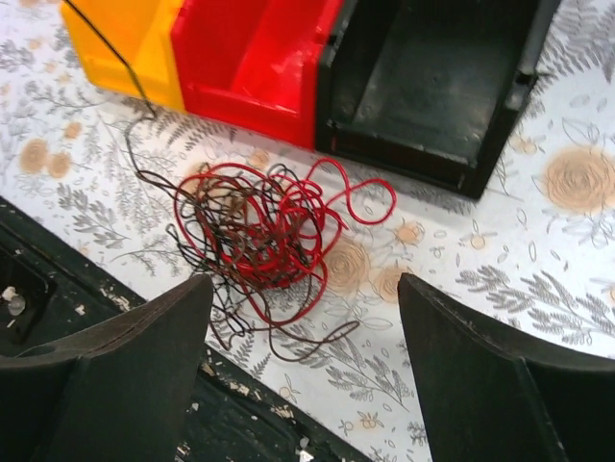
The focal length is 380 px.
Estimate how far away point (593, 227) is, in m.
0.244
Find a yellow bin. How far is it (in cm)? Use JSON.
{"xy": [137, 26], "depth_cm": 36.9}
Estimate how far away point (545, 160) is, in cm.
26.0
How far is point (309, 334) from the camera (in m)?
0.285
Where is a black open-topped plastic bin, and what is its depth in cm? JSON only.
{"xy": [426, 82], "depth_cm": 29.1}
